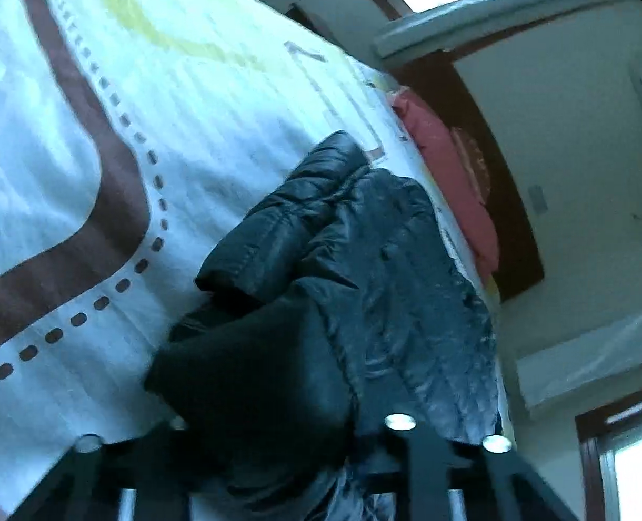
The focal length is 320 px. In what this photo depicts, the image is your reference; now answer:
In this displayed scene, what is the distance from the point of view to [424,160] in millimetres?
1169

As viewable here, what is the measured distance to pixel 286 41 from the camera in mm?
385

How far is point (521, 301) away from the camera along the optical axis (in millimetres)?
1657

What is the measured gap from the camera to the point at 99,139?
0.105m

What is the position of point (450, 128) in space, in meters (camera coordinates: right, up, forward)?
(0.567, 0.576, 1.256)

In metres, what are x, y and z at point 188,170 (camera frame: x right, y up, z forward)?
(-0.063, 0.044, 0.143)

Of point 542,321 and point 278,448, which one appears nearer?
point 278,448

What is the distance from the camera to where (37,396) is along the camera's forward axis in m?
0.059

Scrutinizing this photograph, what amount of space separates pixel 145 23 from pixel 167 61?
42 millimetres

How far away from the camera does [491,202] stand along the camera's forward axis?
1594mm

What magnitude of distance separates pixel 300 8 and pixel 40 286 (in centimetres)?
165.3

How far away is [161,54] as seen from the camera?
0.154 meters

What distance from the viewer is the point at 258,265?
0.123 metres

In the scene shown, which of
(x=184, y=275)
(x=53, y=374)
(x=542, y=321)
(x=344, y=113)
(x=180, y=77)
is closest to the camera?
(x=53, y=374)

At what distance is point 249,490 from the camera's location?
8.3 cm

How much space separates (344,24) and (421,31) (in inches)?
17.14

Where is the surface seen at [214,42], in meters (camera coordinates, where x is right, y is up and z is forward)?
(-0.081, 0.180, 0.212)

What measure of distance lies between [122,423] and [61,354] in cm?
2.9

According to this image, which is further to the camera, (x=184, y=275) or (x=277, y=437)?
(x=184, y=275)

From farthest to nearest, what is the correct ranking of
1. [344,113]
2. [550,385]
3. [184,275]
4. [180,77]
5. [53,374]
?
[550,385], [344,113], [180,77], [184,275], [53,374]

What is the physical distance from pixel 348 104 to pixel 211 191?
450 millimetres

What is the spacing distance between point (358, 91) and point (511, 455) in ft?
2.461

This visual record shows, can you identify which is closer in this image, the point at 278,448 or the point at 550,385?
the point at 278,448
